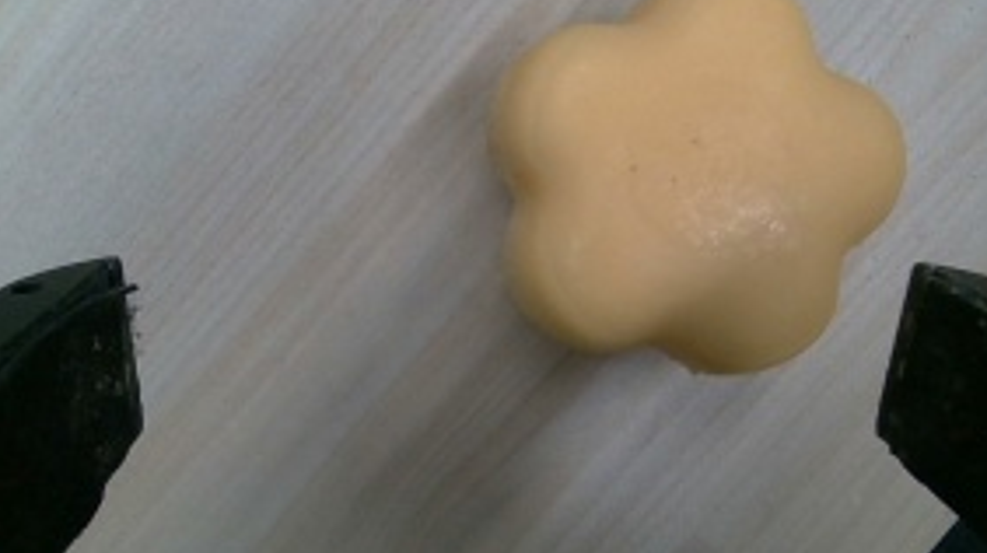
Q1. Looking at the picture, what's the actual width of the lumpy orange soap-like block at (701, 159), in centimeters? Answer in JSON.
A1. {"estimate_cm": 6.2}

